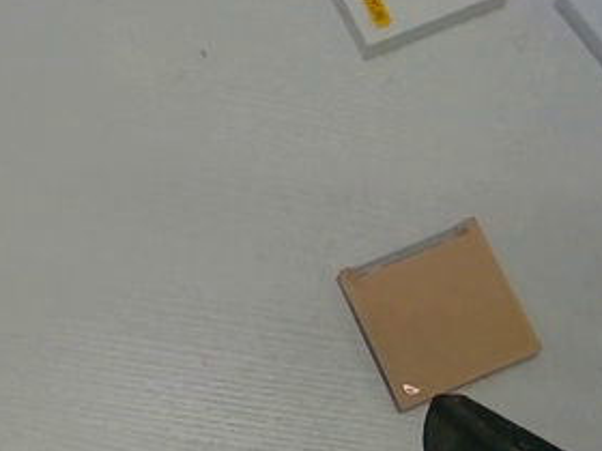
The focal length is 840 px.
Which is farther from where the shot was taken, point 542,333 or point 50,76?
point 50,76

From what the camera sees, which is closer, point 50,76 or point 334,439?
point 334,439

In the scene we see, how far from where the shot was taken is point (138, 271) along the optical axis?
0.379 m

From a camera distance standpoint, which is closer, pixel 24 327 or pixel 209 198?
pixel 24 327

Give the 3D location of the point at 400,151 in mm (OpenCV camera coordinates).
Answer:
(46, -34, 406)

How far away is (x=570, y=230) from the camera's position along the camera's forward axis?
0.397 metres

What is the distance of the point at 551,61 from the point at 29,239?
0.862ft

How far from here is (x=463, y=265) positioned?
1.244 feet

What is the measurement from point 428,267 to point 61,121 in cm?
18.7

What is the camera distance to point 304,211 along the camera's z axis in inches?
15.48

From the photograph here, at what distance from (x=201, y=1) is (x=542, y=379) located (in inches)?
9.58

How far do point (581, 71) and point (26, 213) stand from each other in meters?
0.272

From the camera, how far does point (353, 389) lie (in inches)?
14.39

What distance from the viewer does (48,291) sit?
0.373 meters

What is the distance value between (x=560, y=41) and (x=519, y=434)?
0.344 meters

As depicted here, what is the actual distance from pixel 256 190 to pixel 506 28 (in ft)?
0.483

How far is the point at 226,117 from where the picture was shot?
408 mm

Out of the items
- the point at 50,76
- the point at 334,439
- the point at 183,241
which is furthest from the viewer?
the point at 50,76

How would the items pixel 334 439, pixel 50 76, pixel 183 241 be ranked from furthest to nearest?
pixel 50 76 > pixel 183 241 > pixel 334 439

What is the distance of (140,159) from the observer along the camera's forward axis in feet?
1.306

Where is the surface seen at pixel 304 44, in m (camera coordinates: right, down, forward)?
(0.001, -0.088, 0.424)

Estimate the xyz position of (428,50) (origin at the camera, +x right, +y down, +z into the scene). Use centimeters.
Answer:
(6.1, -8.3, 42.5)

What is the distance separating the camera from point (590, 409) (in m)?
0.368
